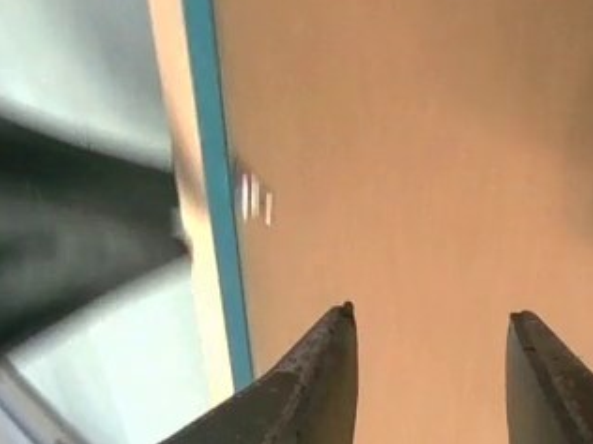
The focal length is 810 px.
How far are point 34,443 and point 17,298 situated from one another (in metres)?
0.506

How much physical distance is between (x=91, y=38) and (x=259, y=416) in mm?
235

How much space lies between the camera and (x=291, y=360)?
11.5cm

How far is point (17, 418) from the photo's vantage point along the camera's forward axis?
2.381 ft

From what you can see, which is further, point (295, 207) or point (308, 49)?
point (295, 207)

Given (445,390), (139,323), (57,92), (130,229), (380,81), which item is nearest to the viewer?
(380,81)

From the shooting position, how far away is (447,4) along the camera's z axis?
156 mm

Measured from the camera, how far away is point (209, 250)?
264 mm

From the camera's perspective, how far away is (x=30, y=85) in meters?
0.364

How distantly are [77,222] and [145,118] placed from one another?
0.071 meters

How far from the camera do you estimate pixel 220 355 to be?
11.61 inches

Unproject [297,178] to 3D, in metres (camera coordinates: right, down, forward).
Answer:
(0.001, -0.012, 0.223)

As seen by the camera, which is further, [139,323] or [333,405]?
[139,323]

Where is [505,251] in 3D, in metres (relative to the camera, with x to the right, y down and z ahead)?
(0.046, 0.007, 0.174)

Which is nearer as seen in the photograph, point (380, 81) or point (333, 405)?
point (333, 405)

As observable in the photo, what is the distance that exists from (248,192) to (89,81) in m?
0.106

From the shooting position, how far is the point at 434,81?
168mm

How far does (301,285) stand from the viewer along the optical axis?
24.7 centimetres

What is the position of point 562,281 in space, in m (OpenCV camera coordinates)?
(0.056, 0.013, 0.165)

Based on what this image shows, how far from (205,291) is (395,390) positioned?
0.257 ft

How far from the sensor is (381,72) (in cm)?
17.9

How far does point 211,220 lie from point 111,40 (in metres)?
0.080

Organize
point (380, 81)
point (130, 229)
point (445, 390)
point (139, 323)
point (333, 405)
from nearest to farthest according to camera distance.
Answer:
point (333, 405) < point (380, 81) < point (445, 390) < point (130, 229) < point (139, 323)
